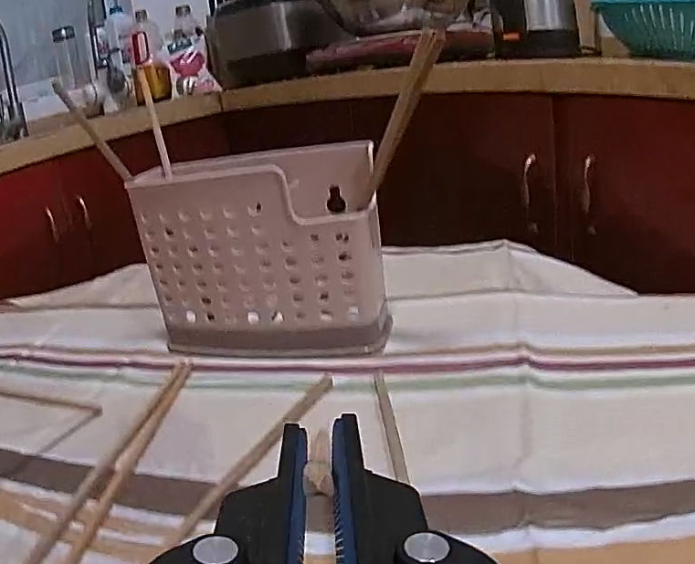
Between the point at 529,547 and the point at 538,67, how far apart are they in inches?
22.78

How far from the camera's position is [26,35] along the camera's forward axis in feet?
4.506

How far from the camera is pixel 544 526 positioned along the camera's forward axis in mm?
232

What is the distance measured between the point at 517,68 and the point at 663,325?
1.319ft

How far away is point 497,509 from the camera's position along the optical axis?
24.7 centimetres

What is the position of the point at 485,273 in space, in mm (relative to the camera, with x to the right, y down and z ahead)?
(136, -9, 541)

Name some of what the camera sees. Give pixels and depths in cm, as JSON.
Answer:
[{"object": "basket", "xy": [262, 253], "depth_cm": 38.9}]

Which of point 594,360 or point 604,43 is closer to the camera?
point 594,360

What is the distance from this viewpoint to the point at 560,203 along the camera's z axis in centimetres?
68.4

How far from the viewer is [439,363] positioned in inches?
14.87

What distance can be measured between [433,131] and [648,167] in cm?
31.5

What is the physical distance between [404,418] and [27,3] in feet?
5.651

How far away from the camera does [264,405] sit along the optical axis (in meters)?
0.359

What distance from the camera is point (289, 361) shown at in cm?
40.8

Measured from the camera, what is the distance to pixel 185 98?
105.5 centimetres

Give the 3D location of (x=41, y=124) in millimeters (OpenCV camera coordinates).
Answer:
(-816, -433, 1305)

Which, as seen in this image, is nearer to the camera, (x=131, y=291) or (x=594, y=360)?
(x=594, y=360)

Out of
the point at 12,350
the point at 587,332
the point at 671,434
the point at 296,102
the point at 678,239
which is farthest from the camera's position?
the point at 296,102
